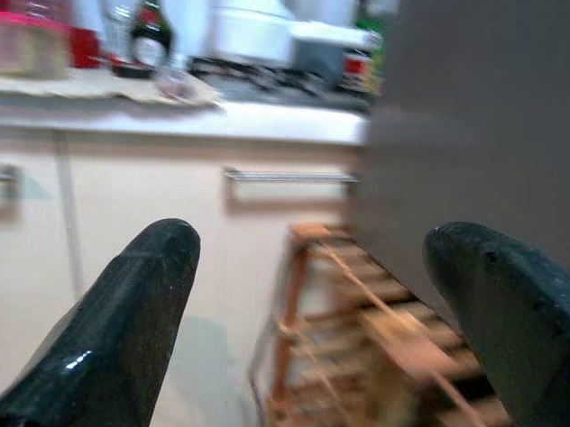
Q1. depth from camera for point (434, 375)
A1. Roughly 13 in from the viewpoint.

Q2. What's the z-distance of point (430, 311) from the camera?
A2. I'd estimate 16 in.

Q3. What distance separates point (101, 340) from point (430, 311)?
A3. About 16 in, straight-line.

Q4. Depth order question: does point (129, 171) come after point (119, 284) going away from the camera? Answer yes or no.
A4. Yes.

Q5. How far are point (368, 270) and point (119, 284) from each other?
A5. Looks like 18 in.

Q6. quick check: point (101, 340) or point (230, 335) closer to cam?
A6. It looks like point (101, 340) is nearer.

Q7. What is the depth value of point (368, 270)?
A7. About 19 in from the camera.

